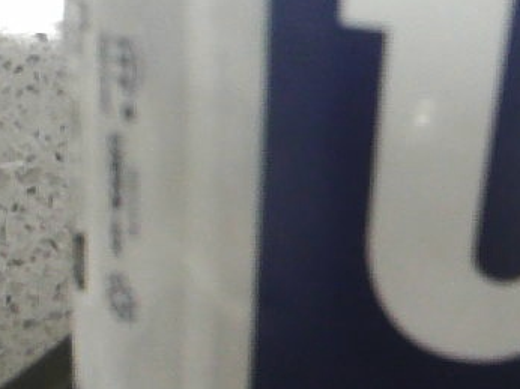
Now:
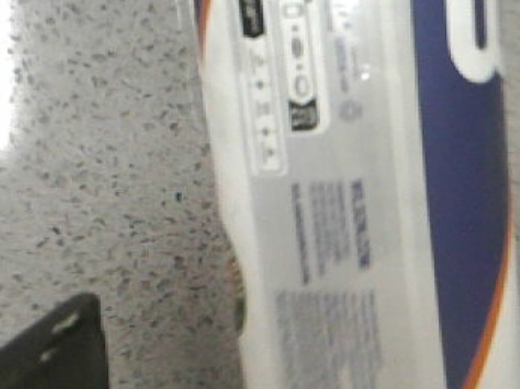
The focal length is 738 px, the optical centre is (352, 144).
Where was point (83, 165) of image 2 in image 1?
[35, 161]
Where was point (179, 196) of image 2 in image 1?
hidden
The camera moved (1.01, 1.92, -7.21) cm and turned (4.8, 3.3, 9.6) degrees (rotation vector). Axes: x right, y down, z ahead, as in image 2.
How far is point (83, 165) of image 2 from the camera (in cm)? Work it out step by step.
Match in image 1: (35, 161)
Lens distortion: small
Without the rotation = (35, 161) rotated by (-4.8, -3.3, -9.6) degrees = (-7, 282)
Parallax in y = 282 − 165 = 117 px
Pixels from centre = 282 − 144 = 138 px
Depth = (focal length × move down − pixels from centre × move ahead) / parallax = (738 × 1.92 − 138 × (-7.21)) / 117 = (1416.96 − (-994.98)) / 117 = 2411.94 / 117 = 20.6 cm
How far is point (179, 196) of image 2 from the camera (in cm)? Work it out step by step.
Match in image 1: hidden, so can't triangulate
Depth ≈ 21.4 cm
